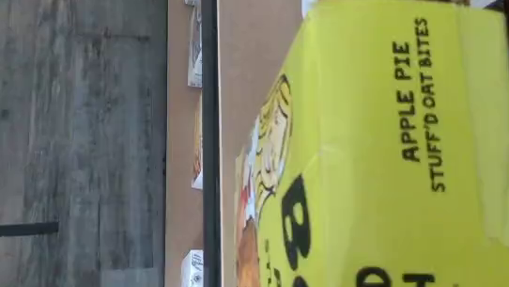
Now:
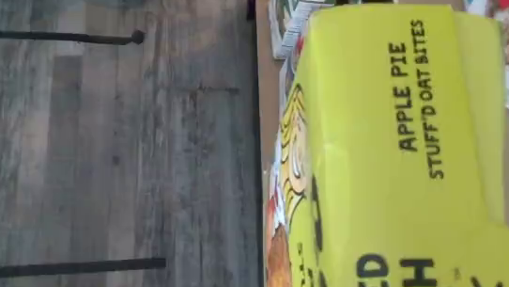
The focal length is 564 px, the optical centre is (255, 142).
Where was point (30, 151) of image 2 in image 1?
out of view
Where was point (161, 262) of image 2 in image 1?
[54, 226]
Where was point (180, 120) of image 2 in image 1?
[81, 71]
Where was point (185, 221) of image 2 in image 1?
[82, 182]
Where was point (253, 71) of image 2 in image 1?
[166, 17]
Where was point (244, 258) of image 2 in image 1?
[147, 222]
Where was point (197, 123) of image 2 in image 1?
[100, 74]
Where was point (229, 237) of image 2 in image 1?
[132, 200]
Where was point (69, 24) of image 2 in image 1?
out of view
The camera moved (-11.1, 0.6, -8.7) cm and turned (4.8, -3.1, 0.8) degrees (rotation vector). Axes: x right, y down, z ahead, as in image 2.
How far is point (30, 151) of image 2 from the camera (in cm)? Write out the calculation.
In image 1: out of view, so can't triangulate
Depth by eye ≈ 108.5 cm
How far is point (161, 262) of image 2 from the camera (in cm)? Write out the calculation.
In image 1: (54, 226)
Lens distortion: small
With the camera's turn undone = (54, 226) rotated by (-4.8, 3.1, -0.8) degrees = (86, 276)
Disparity in x = 86 - 161 = -75 px
Pixels from centre = 86 - 255 = -169 px
Depth = (focal length × move right - pixels from centre × move ahead) / disparity = (564 × (-11.1) - (-169) × (-8.7)) / (-75) = (-6260.4 - 1470.3) / (-75) = -7730.7 / (-75) = 103.1 cm
